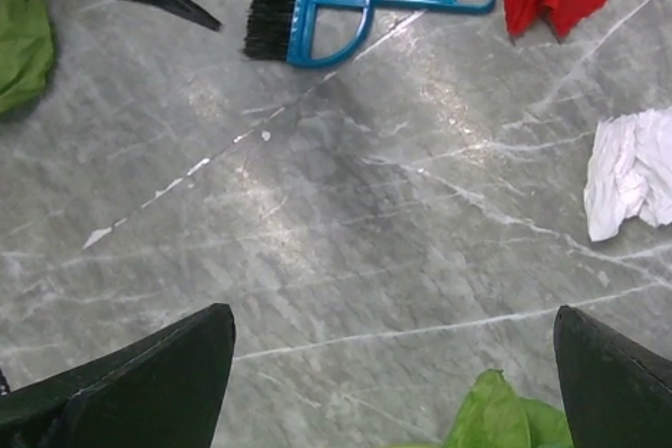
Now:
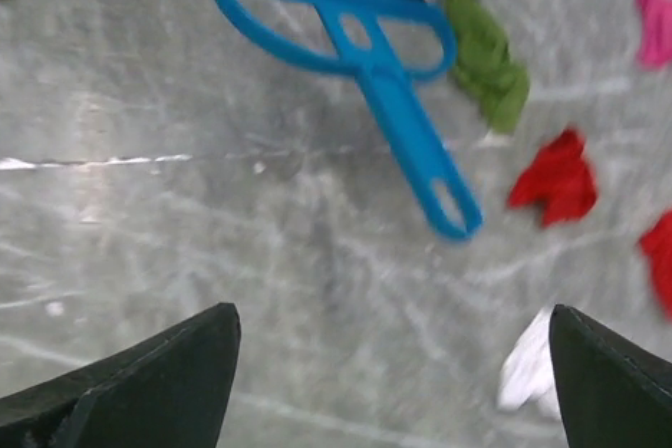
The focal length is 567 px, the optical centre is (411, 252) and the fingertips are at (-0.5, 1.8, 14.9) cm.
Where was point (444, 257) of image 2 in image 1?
[471, 123]
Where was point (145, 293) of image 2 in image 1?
[232, 287]
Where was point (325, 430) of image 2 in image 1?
[433, 338]
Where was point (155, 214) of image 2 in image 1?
[208, 219]
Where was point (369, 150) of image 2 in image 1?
[350, 64]
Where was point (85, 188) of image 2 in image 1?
[151, 226]
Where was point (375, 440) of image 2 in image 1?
[485, 326]
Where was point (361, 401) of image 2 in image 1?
[455, 296]
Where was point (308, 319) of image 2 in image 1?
[371, 245]
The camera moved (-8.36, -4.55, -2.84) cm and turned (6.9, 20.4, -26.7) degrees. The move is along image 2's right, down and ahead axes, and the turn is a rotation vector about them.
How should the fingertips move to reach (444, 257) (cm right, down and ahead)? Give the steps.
Same point in image 1: (471, 123)
Lens distortion: small
With the camera's turn undone = (471, 123) rotated by (-6.9, -20.4, 26.7) degrees = (310, 184)
Disparity in x = 310 - 444 = -134 px
Pixels from centre = 310 - 411 = -101 px
Depth = (focal length * move right - pixels from centre * move ahead) / disparity = (567 * (-8.36) - (-101) * (-2.84)) / (-134) = (-4740.12 - 286.84) / (-134) = -5026.96 / (-134) = 37.5 cm
Right of the camera = (x - centre x) * depth / focal length = (444 - 411) * 37.5 / 567 = 2.2 cm
Down from the camera = (y - centre y) * depth / focal length = (257 - 252) * 37.5 / 567 = 0.3 cm
Offset = (right, down, depth) - fingertips = (2.2, 0.3, 37.5) - (-0.5, 1.8, 14.9) = (2.7, -1.5, 22.6) cm
Between the fingers? no
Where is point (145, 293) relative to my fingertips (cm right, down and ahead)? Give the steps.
Same point in image 1: (232, 287)
Lens distortion: small
With the camera's turn undone = (232, 287) rotated by (-6.9, -20.4, 26.7) degrees = (-38, 212)
Disparity in x = -38 - 145 = -183 px
Pixels from centre = -38 - 411 = -449 px
Depth = (focal length * move right - pixels from centre * move ahead) / disparity = (567 * (-8.36) - (-449) * (-2.84)) / (-183) = (-4740.12 - 1275.16) / (-183) = -6015.28 / (-183) = 32.9 cm
Right of the camera = (x - centre x) * depth / focal length = (145 - 411) * 32.9 / 567 = -15.4 cm
Down from the camera = (y - centre y) * depth / focal length = (293 - 252) * 32.9 / 567 = 2.4 cm
Offset = (right, down, depth) - fingertips = (-15.4, 2.4, 32.9) - (-0.5, 1.8, 14.9) = (-14.9, 0.6, 18.0) cm
Between the fingers? no
